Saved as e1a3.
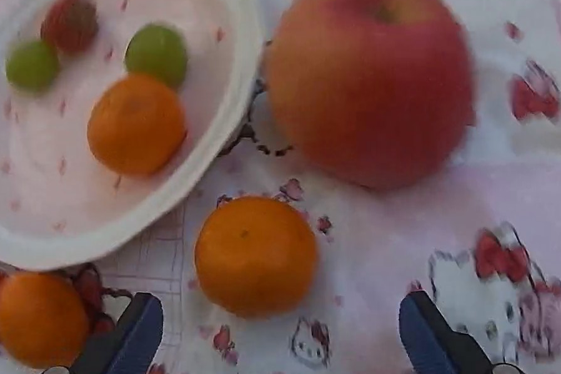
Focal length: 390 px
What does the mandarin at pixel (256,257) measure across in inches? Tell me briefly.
Roughly 1.7 in.

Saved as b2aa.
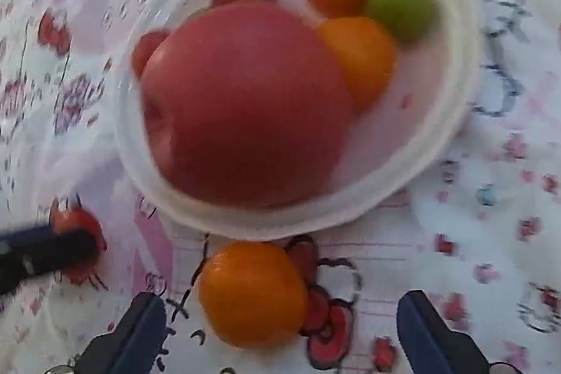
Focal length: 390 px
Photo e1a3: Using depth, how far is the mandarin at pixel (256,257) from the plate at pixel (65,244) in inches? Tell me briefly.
About 3.4 in, straight-line.

